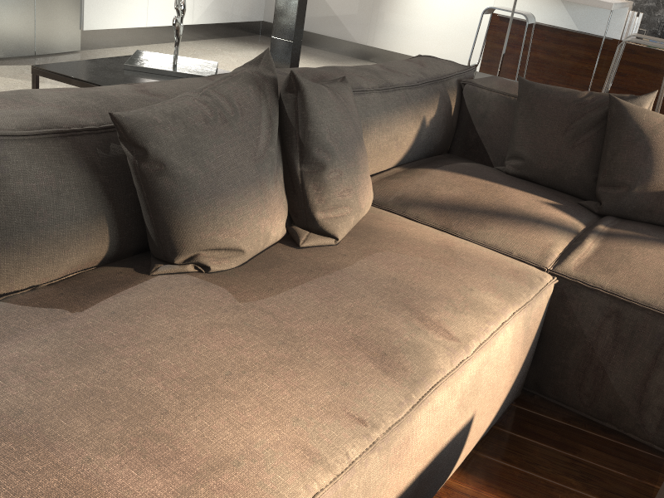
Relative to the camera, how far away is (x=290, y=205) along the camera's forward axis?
1708 mm

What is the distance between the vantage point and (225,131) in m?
1.47

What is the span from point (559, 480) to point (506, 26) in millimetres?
5472

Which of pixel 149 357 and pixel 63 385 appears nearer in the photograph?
pixel 63 385

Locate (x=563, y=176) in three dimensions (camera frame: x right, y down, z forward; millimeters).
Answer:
(764, -240, 2362)

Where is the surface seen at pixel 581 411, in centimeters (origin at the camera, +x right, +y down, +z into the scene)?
(66, 43, 191)

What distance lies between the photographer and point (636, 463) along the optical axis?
5.88 feet

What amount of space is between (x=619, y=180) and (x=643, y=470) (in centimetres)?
88

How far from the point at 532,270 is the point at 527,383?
1.13 ft

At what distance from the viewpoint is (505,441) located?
1.80 m

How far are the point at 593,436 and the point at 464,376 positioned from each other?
2.26 feet

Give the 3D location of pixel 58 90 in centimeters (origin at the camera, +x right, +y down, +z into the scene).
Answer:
(-56, -33, 154)

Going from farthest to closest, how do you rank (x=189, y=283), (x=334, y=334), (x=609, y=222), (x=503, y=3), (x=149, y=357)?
(x=503, y=3), (x=609, y=222), (x=189, y=283), (x=334, y=334), (x=149, y=357)

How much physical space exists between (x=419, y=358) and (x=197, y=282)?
0.45 meters

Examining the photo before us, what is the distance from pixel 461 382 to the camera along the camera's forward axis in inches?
54.7

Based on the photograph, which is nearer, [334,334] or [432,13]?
[334,334]

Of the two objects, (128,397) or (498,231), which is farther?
(498,231)

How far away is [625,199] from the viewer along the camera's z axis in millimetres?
2176

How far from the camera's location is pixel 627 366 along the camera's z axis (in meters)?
1.77

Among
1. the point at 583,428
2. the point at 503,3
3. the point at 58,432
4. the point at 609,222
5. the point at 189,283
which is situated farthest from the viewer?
the point at 503,3

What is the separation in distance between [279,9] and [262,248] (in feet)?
4.75

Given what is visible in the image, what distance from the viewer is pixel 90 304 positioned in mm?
1320

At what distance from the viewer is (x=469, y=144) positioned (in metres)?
2.74
